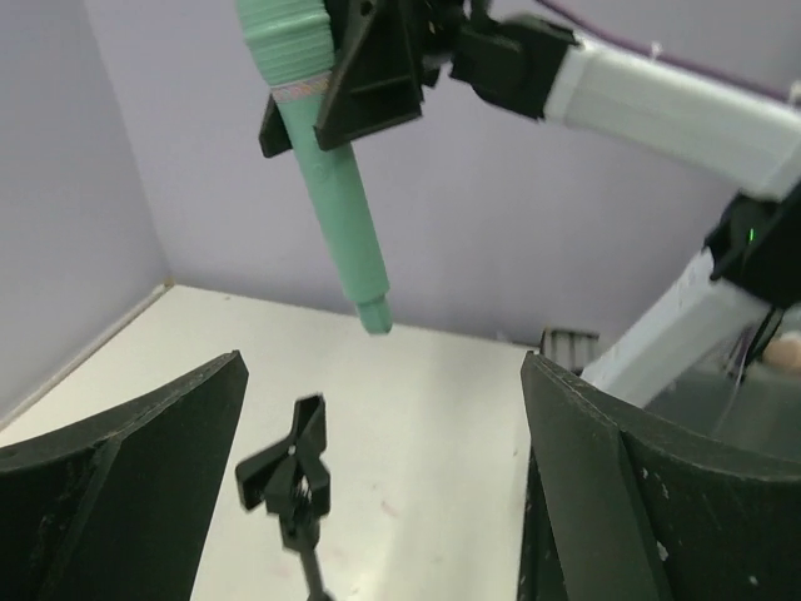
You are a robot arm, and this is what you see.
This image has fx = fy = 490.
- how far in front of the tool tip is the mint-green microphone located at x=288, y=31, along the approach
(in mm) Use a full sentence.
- Measured along the approach axis, the fingertips are short of the mint-green microphone located at x=288, y=31 by 172 mm.
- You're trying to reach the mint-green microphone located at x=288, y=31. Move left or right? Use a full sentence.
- Compared with the jaws, the mint-green microphone located at x=288, y=31 is off to the left.
